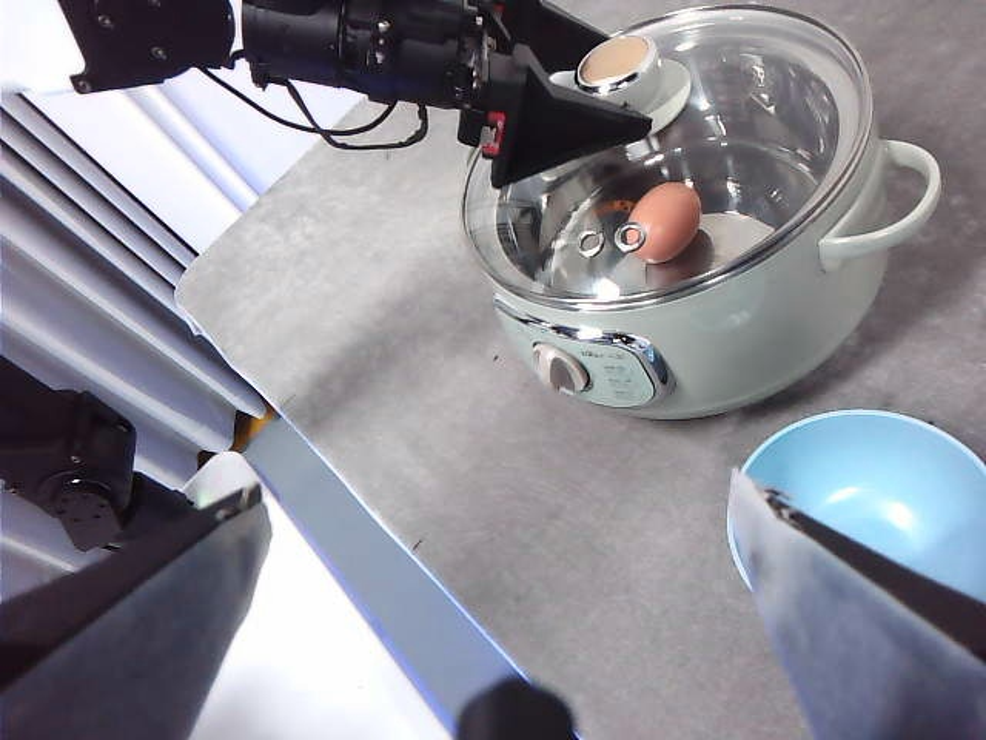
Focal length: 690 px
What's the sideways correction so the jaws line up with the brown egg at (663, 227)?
0.100 metres to the right

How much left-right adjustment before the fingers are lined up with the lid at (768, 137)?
0.170 metres to the right

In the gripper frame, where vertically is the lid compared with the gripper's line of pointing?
0.048 metres up

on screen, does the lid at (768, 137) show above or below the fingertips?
above

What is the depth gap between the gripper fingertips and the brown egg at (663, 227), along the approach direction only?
0.325 metres

